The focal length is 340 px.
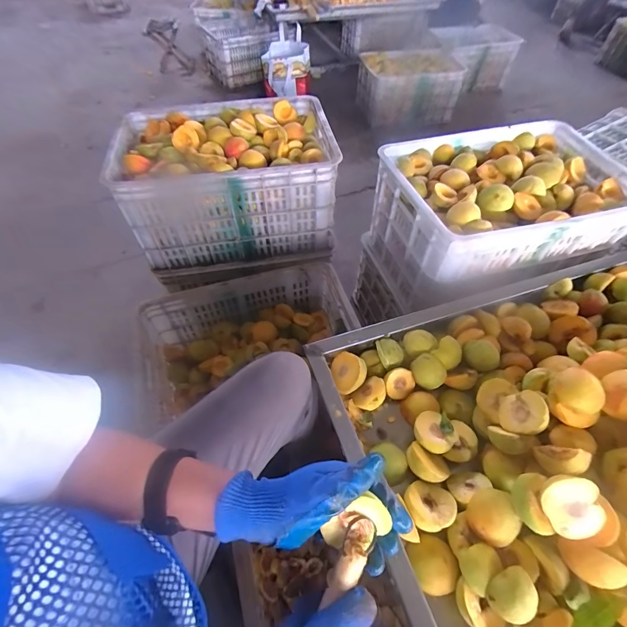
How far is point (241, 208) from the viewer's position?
0.822 metres

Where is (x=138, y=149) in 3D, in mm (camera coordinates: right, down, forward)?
(-414, -389, 818)

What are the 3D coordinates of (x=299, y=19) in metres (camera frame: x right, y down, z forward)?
(-0.071, -1.523, 1.785)

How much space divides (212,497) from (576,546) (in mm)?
420

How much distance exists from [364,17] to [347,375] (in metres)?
2.270

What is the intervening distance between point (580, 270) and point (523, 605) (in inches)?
24.12

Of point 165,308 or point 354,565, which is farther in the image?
point 165,308

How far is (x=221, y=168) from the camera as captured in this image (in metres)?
0.747

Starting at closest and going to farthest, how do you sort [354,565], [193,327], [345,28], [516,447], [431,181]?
1. [354,565]
2. [516,447]
3. [431,181]
4. [193,327]
5. [345,28]

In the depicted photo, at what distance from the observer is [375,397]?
0.575m

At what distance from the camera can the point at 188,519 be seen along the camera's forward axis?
1.063ft

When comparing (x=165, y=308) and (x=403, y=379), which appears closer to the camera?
(x=403, y=379)

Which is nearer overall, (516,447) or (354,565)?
(354,565)

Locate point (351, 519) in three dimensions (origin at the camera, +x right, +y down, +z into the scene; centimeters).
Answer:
(3.4, 18.6, 31.1)

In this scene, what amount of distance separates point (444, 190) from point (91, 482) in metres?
0.752

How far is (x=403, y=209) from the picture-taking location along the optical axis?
2.600 ft

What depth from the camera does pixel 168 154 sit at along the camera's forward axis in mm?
813

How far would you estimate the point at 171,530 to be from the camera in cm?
33.7

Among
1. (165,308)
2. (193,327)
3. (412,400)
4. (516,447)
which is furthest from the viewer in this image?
(193,327)

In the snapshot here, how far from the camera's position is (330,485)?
0.998 ft

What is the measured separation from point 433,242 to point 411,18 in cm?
203.8

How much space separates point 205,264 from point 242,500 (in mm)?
724

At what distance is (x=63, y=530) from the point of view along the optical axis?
0.251 m
